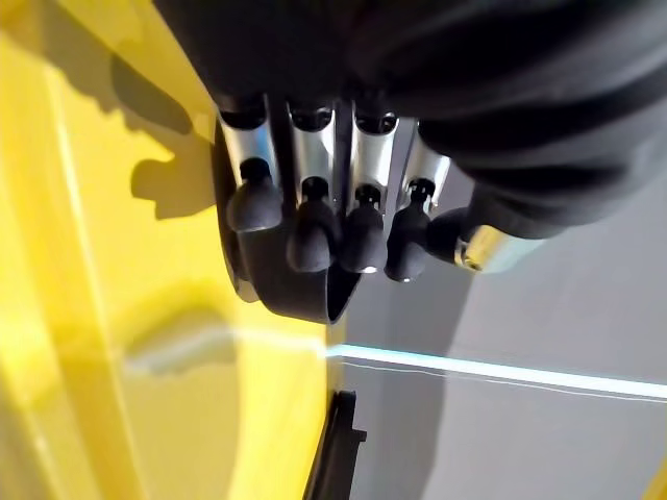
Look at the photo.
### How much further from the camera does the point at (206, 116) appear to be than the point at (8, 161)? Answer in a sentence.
I'd say 2.6 inches.

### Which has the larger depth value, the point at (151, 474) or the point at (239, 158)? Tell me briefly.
Looks like the point at (151, 474).

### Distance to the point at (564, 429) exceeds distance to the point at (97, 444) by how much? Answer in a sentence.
I'd say 29.0 inches.

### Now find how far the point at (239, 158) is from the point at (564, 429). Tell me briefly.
Around 41.6 inches, point to point.

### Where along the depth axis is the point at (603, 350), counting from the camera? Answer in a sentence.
It's 30.6 inches away.

